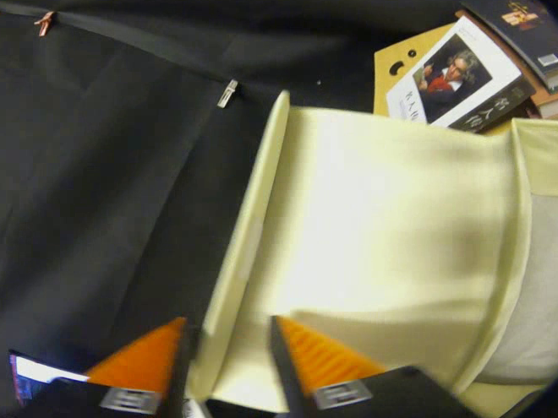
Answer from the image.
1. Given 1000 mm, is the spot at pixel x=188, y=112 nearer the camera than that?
Yes.
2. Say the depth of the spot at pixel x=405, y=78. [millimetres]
435 mm, roughly.
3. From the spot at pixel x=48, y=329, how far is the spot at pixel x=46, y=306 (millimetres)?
About 81 mm, straight-line.
